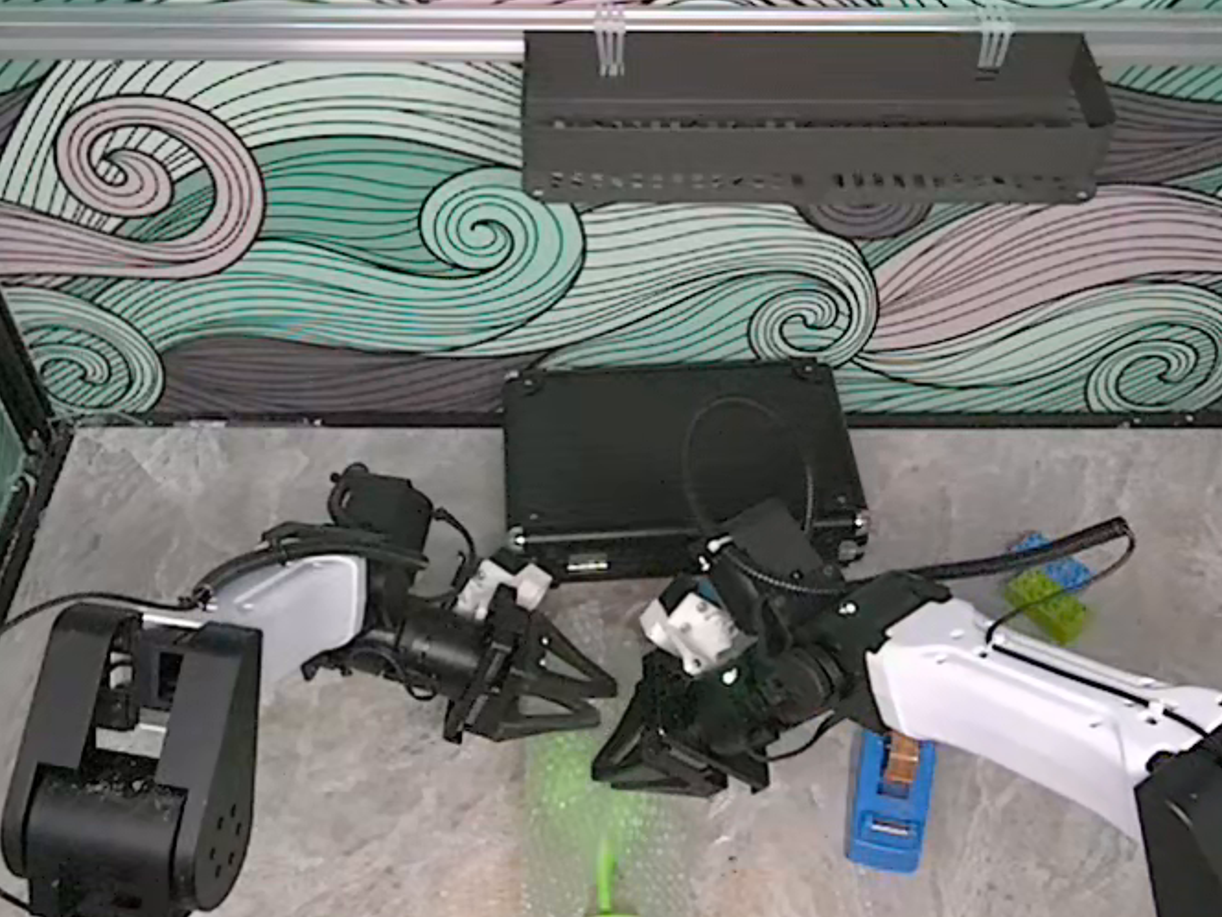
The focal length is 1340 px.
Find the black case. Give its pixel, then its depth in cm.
(687, 461), 79.8 cm
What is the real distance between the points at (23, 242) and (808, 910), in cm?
84.4
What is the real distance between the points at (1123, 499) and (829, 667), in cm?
59.2
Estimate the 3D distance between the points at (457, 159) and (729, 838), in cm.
57.3
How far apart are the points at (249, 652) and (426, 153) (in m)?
0.60
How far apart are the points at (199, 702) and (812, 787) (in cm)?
53.6
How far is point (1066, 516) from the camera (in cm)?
117.8
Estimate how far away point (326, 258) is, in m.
1.16
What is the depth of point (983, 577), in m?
0.75
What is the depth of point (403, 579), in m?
0.84
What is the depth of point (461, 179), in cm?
109.5
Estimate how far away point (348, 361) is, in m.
1.24
